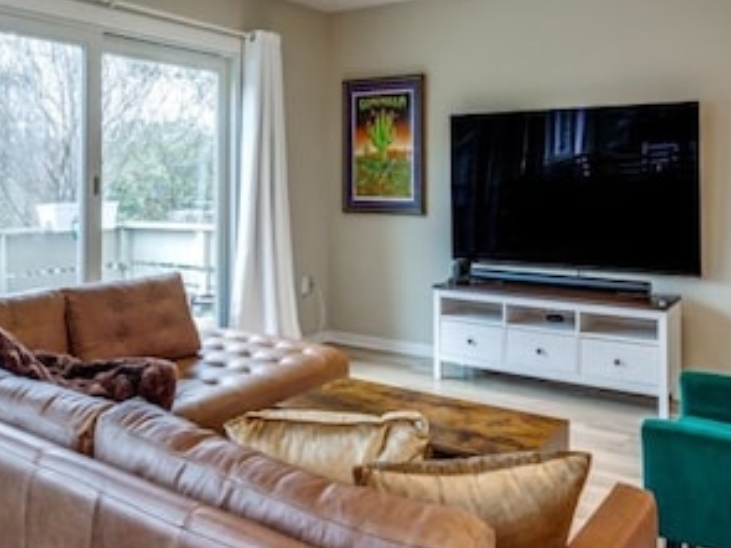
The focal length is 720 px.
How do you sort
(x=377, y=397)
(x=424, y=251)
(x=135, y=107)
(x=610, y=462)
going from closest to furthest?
(x=377, y=397), (x=610, y=462), (x=135, y=107), (x=424, y=251)

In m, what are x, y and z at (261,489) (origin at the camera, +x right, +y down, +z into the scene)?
(-0.16, 0.32, 1.15)

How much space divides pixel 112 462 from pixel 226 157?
3441mm

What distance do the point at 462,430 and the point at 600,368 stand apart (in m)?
1.83

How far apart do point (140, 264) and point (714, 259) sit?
10.5 ft

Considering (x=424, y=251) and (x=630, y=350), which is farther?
(x=424, y=251)

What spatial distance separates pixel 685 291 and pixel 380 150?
83.9 inches

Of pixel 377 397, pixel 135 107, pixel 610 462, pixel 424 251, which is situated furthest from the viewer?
pixel 424 251

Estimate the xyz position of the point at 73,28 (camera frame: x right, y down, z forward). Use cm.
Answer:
(-150, -126, 347)

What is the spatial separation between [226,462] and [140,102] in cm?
321

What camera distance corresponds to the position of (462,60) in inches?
182

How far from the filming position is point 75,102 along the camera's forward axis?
3546 mm

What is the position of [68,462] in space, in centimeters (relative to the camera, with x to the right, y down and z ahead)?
(-52, 31, 129)

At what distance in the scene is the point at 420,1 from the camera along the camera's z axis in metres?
4.71

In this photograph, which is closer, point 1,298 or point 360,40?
point 1,298

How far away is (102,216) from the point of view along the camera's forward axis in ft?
12.4

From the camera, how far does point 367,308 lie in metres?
5.29

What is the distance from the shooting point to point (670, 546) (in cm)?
220

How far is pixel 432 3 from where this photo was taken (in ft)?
15.3

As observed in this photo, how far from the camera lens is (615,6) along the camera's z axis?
13.3 feet

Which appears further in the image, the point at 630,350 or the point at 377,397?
the point at 630,350

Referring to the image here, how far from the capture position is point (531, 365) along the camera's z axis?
4.22 meters

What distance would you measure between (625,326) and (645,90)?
4.38 ft
